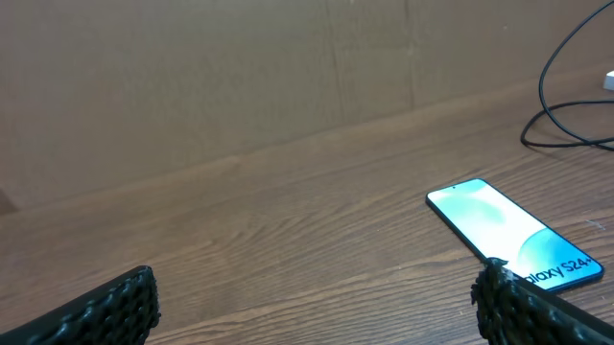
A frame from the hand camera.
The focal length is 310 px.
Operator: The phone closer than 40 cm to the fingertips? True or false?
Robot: True
